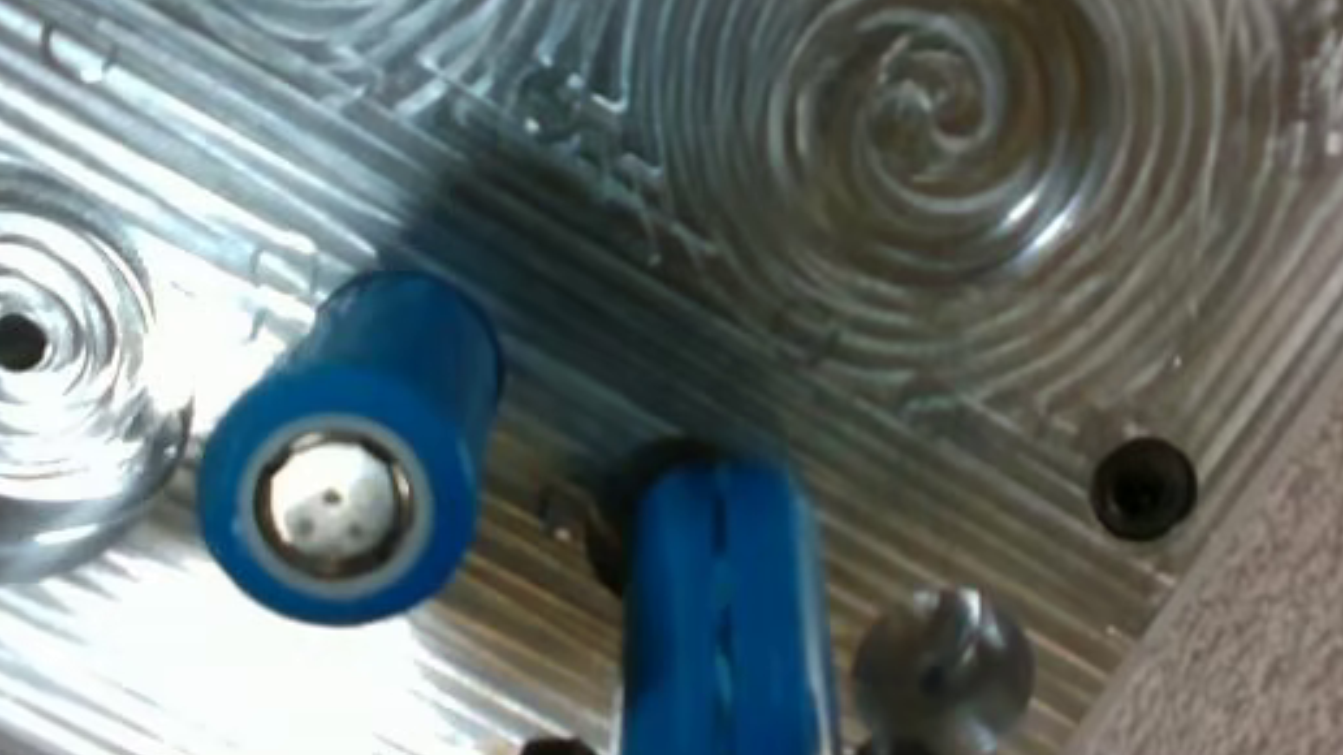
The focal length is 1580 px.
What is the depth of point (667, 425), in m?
0.15
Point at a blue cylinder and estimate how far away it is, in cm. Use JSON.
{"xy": [342, 472], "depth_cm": 10.5}
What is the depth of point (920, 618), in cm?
16.0
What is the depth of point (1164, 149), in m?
0.15
